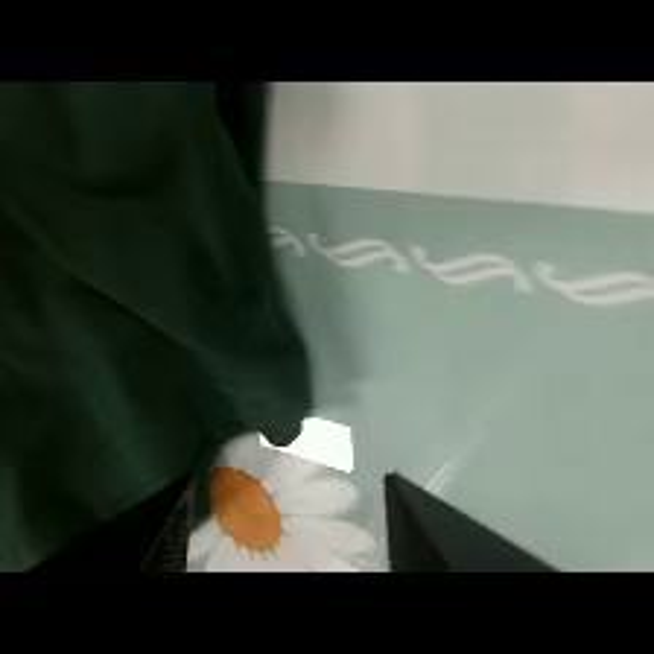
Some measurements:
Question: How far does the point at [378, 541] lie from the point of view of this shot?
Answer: 243 mm.

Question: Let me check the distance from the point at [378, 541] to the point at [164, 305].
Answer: About 116 mm, straight-line.

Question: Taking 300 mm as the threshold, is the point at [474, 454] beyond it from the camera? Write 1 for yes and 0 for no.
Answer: 0

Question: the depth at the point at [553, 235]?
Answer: Depth: 170 mm.

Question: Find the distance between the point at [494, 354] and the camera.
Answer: Roughly 190 mm.

